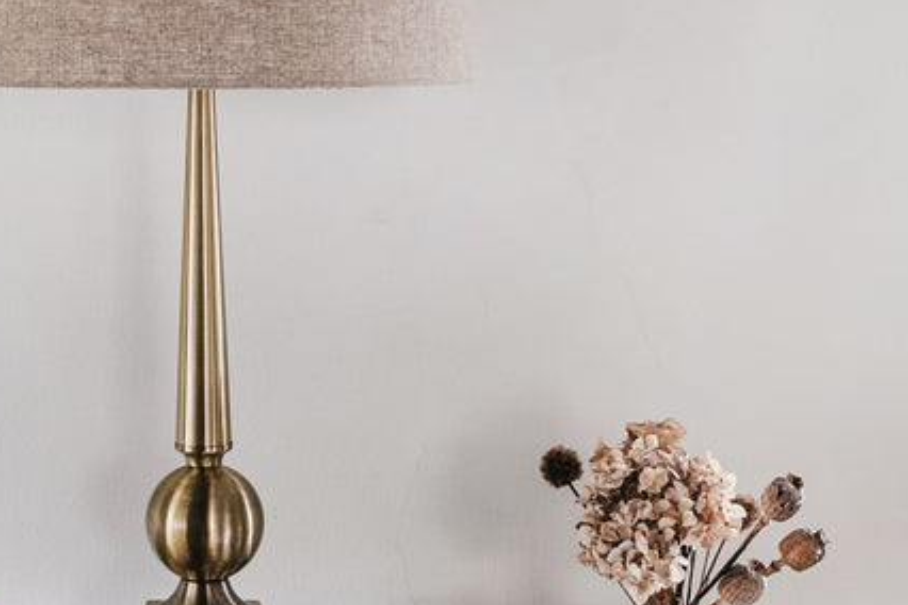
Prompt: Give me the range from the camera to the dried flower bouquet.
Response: 1.99 m

